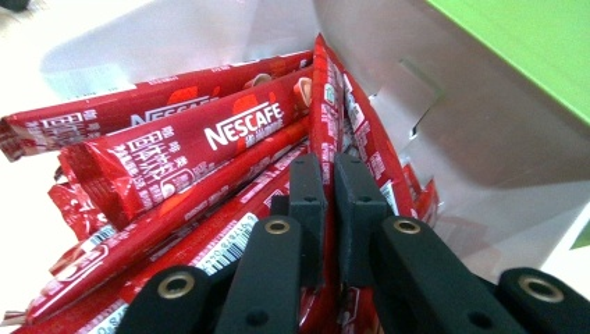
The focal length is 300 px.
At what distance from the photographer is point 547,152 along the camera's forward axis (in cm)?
10.7

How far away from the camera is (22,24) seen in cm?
23.2

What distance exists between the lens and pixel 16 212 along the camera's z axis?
6.91 inches

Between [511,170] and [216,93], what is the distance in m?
0.13

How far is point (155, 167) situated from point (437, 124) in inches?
5.18

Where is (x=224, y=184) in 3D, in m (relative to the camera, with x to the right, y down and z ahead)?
(-0.025, 0.006, 0.108)

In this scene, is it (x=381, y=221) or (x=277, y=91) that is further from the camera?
(x=277, y=91)

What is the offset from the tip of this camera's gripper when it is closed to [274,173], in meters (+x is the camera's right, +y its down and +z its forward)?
(-0.017, -0.004, 0.010)

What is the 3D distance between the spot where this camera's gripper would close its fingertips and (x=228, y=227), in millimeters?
36

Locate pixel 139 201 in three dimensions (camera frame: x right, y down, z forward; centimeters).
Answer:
(-4.7, 1.0, 9.1)

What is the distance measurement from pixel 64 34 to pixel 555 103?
0.997ft

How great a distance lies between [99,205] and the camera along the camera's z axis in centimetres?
8.6

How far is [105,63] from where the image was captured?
0.335 feet

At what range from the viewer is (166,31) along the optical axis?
109mm

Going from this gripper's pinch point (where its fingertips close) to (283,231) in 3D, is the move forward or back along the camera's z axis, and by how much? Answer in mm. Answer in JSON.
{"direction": "back", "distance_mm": 43}

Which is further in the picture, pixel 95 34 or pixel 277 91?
pixel 277 91

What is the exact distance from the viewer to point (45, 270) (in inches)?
6.51

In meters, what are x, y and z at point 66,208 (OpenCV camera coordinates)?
(-0.088, 0.016, 0.116)

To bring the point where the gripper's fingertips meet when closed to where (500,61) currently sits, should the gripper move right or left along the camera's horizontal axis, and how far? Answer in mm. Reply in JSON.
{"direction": "right", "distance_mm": 47}

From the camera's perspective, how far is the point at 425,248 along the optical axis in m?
0.06

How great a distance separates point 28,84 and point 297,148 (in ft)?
0.69

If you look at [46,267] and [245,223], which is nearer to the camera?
[245,223]

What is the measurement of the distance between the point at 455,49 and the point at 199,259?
0.390ft

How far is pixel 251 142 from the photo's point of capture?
12.1 centimetres

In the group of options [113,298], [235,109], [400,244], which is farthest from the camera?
[235,109]

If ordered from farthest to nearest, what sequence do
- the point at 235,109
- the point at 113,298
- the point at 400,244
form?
the point at 235,109, the point at 113,298, the point at 400,244
